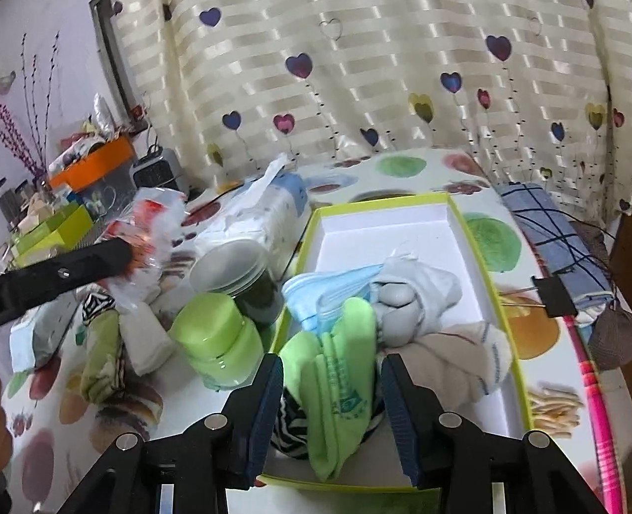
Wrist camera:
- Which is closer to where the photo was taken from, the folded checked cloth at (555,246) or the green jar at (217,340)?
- Looks like the green jar.
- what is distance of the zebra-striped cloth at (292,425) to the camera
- Approximately 147 millimetres.
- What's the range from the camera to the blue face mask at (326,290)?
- 212 millimetres from the camera.
